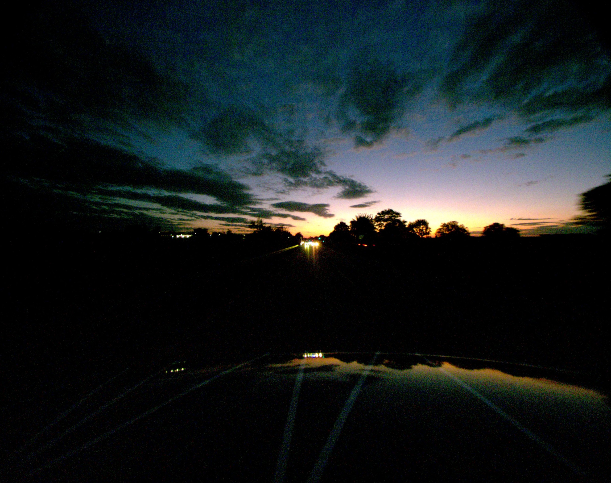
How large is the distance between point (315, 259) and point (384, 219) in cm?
4118

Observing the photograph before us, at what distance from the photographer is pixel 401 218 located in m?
57.5

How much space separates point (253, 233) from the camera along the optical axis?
7765 cm

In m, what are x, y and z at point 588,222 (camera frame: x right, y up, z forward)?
(26.94, 2.00, 20.48)

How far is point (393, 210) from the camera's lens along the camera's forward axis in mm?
56077

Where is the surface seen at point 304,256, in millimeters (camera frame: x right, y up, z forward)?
(-211, -1414, 23471)

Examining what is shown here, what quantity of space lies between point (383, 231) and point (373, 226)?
65.5 ft

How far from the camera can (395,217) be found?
183 ft

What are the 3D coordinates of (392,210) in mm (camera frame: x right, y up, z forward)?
(22658, 8783, 56886)

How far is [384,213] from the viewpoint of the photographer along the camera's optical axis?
59624mm

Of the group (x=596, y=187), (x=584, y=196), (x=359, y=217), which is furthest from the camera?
(x=359, y=217)

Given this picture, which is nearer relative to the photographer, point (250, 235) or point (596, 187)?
point (596, 187)

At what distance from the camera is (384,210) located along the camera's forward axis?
60234 mm

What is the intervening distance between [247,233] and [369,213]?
142 feet

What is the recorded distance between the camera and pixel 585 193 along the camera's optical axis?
2007cm

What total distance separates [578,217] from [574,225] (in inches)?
33.3

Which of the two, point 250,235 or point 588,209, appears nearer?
point 588,209

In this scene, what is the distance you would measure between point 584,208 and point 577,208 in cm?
63

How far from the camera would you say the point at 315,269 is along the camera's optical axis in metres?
12.7

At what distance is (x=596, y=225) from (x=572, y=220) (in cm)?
155

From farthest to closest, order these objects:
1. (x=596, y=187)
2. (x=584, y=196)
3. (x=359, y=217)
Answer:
(x=359, y=217) → (x=596, y=187) → (x=584, y=196)

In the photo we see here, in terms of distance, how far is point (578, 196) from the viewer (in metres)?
20.4

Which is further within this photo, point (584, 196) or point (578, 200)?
point (578, 200)
